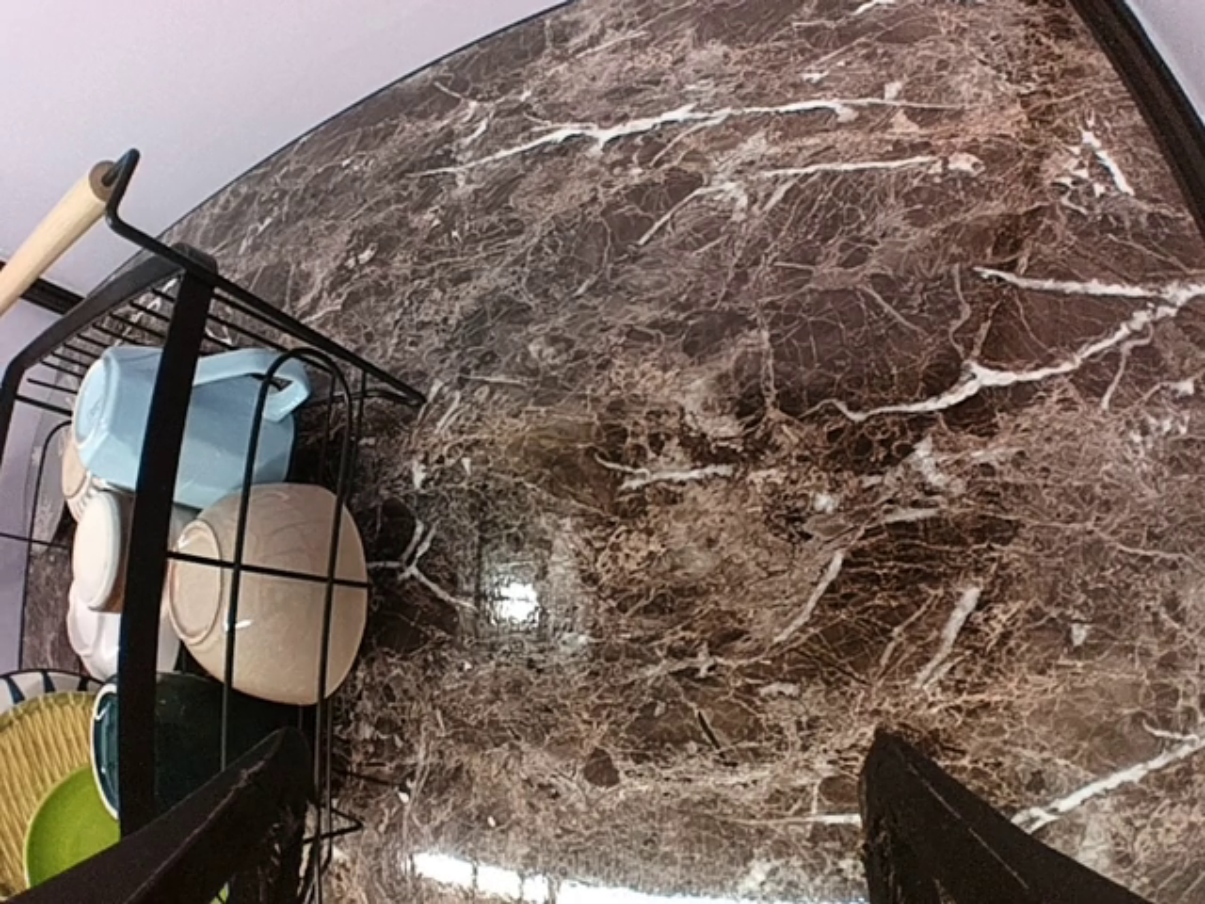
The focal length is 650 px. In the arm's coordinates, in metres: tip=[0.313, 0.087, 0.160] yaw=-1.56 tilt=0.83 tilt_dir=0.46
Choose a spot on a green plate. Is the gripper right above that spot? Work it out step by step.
Green plate: at (72, 801)
Going straight down, the gripper lands at: (762, 693)
Offset right in the image ≈ -0.341 m
Offset up in the image ≈ -0.094 m
Image right, in the arm's axes = (cos(yaw), sin(yaw)) = (cos(-1.56), sin(-1.56)) = (0.011, -1.000)
Image up, in the arm's axes = (-sin(yaw), cos(yaw)) = (1.000, 0.011)
Move = offset right × image right + offset up × image up = -0.341 × (0.011, -1.000) + (-0.094) × (1.000, 0.011) = (-0.098, 0.340) m
Target = tip + move = (0.313, 0.087) + (-0.098, 0.340) = (0.215, 0.427) m
Distance to move = √((-0.098)² + 0.340²) = 0.354 m
Lined up (within 0.02 m)? 0.354 ≥ 0.02, so no
